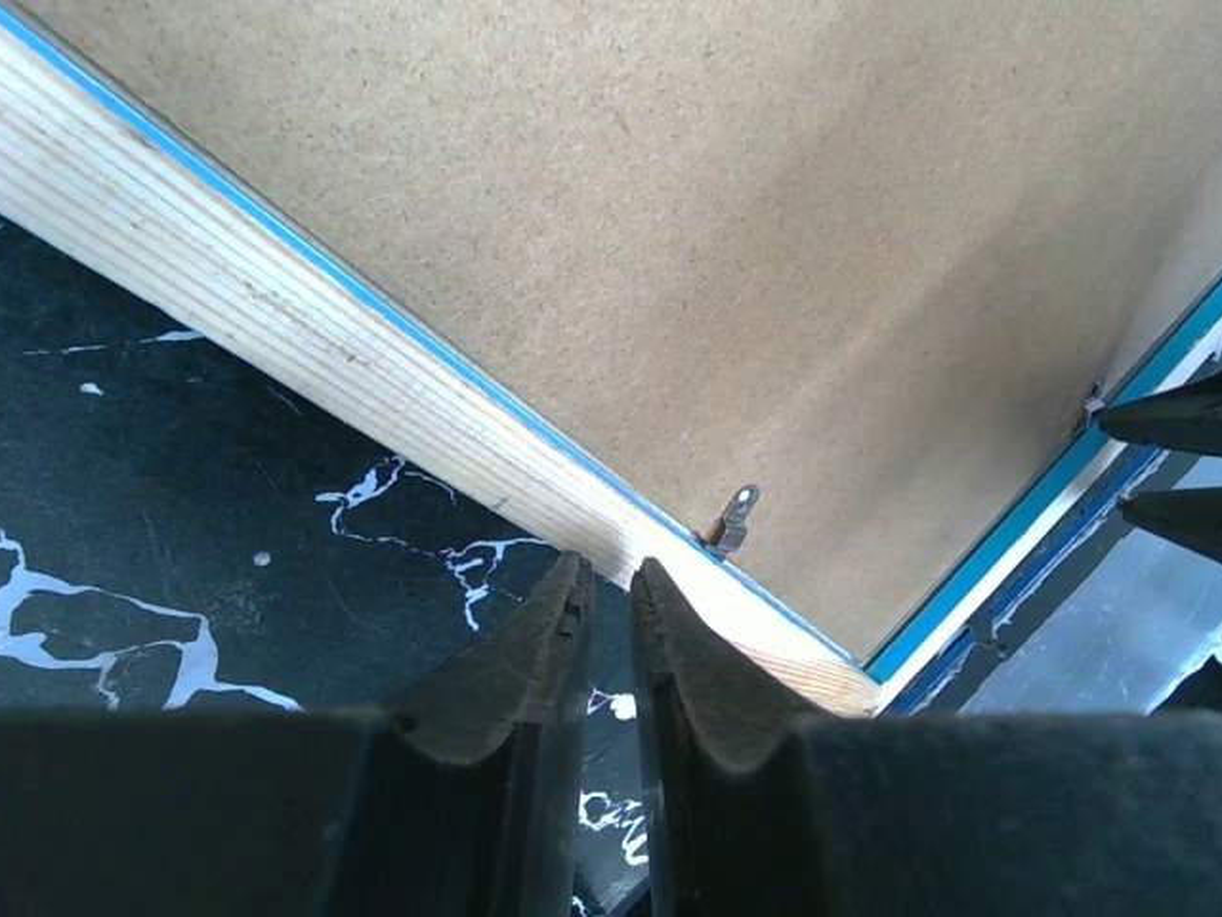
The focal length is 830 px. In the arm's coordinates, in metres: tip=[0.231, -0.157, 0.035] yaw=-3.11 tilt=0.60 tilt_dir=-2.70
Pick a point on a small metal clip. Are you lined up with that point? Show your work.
Small metal clip: at (726, 535)
Going straight down, the gripper lands at: (603, 561)
Offset right in the picture ≈ 0.037 m
Offset up in the picture ≈ -0.018 m (measured parallel to the ground, though from here the point appears above the landing spot)
Picture right, in the arm's axes = (cos(yaw), sin(yaw)) = (cos(-3.11), sin(-3.11)) = (-1.000, -0.032)
Picture up, in the arm's axes = (-sin(yaw), cos(yaw)) = (0.032, -1.000)
Move = offset right × picture right + offset up × picture up = 0.037 × (-1.000, -0.032) + (-0.018) × (0.032, -1.000) = (-0.038, 0.017) m
New position = tip + move = (0.231, -0.157) + (-0.038, 0.017) = (0.193, -0.140) m
Distance to move = √((-0.038)² + 0.017²) = 0.042 m
Lined up (within 0.02 m)? 0.042 ≥ 0.02, so no
